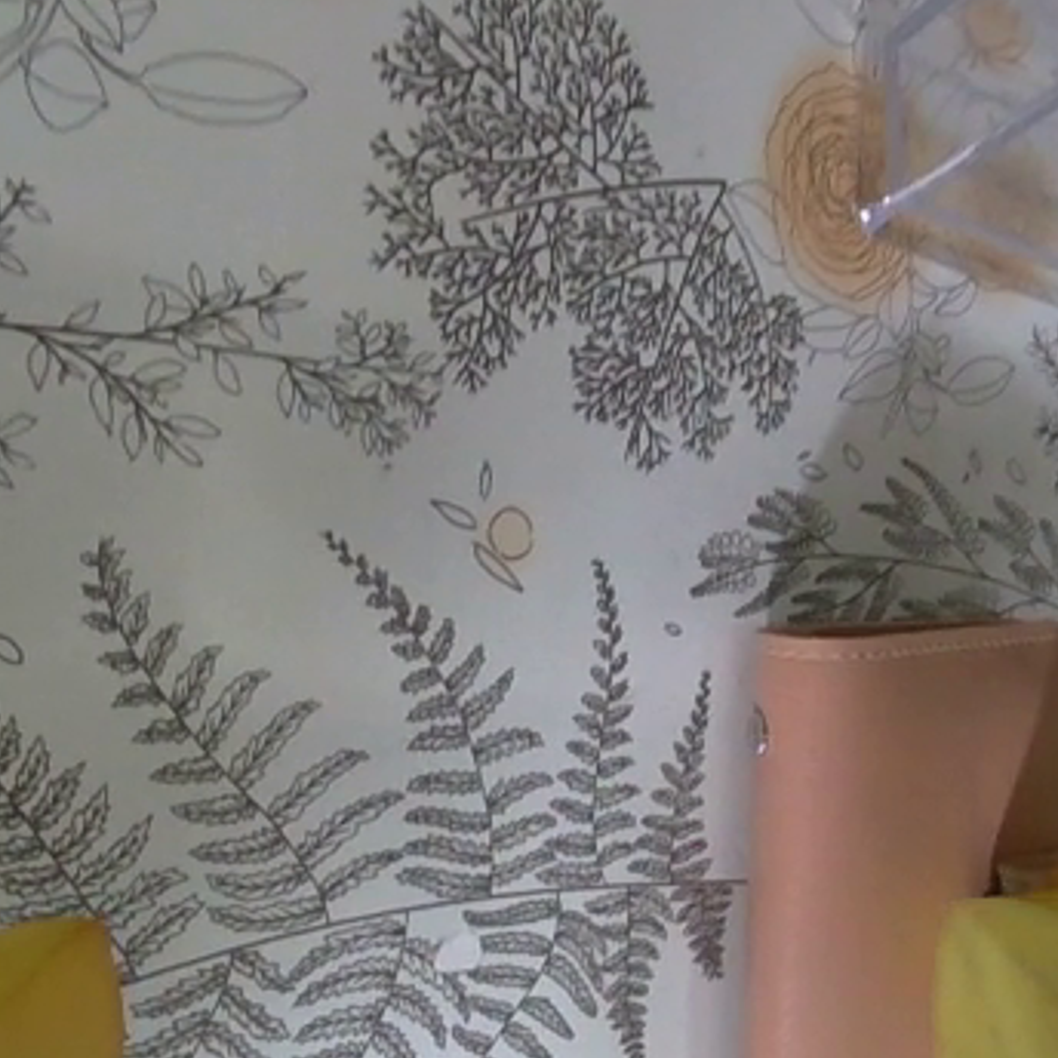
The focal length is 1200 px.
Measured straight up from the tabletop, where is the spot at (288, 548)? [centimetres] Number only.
0.0
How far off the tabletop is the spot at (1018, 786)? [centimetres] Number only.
1.9
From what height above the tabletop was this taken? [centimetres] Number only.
13.9
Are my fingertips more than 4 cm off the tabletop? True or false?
True
